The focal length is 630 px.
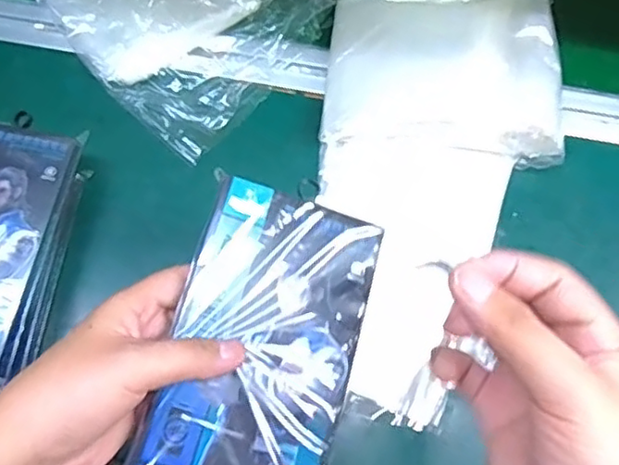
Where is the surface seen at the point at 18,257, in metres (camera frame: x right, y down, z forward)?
(-0.194, 0.015, 0.413)

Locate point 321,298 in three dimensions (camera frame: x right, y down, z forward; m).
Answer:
(0.006, 0.034, 0.346)

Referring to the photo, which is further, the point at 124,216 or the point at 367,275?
the point at 124,216

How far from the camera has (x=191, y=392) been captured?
0.323m

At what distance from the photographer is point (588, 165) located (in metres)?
0.482

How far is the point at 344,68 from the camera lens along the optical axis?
1.577 ft

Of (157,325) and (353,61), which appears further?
(353,61)

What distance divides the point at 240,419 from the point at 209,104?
0.836 feet

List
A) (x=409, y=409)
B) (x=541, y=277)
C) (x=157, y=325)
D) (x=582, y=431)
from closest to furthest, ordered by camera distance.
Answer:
(x=582, y=431) → (x=541, y=277) → (x=157, y=325) → (x=409, y=409)

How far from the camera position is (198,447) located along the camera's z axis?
0.323 metres

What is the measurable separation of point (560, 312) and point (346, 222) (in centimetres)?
12.7

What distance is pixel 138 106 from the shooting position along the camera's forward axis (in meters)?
0.497

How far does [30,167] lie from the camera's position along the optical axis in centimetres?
43.2

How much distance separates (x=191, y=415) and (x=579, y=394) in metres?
0.181

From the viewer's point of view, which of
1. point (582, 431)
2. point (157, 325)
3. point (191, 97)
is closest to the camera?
point (582, 431)

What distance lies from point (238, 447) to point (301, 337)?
0.204 feet

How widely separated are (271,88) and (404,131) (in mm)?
118

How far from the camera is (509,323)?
24.6 cm

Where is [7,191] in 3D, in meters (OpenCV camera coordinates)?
(-0.210, -0.029, 0.426)

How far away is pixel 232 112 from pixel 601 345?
324mm

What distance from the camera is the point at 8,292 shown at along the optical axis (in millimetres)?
408

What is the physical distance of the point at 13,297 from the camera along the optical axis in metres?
0.409
